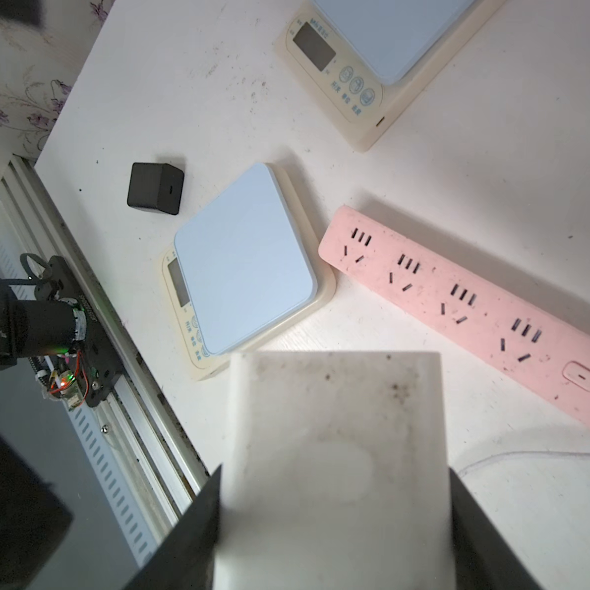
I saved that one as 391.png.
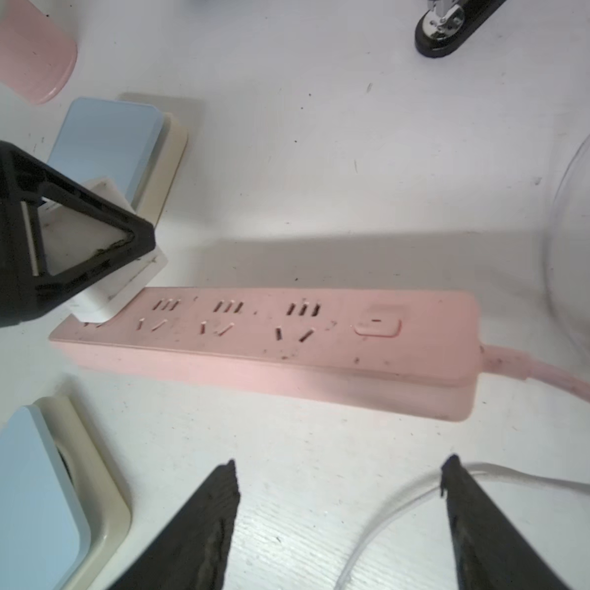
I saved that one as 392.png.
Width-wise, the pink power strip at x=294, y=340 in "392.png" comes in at 4.6 cm.
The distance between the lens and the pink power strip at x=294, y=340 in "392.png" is 14.4 cm.
